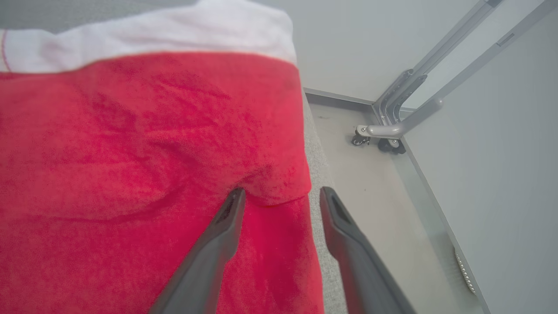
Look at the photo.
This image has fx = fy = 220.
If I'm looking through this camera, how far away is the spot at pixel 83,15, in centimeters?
18.9 centimeters
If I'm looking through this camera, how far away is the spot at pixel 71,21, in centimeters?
18.0 centimeters
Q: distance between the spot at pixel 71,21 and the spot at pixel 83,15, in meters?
0.015 meters
